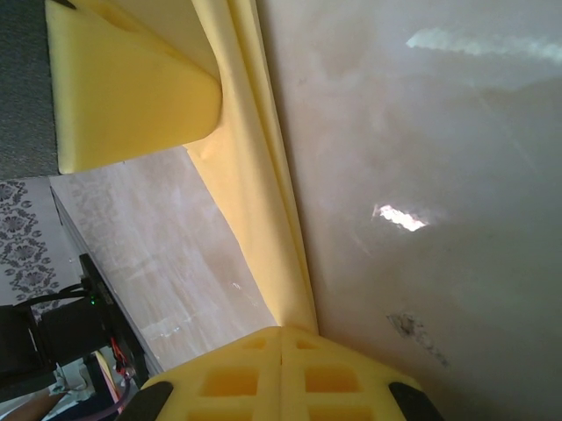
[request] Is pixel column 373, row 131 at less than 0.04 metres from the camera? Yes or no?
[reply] no
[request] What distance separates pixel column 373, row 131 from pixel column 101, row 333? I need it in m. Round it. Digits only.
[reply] 0.39
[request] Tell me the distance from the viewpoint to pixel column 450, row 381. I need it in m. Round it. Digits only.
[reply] 0.06
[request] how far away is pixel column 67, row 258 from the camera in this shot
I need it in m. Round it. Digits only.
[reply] 0.54
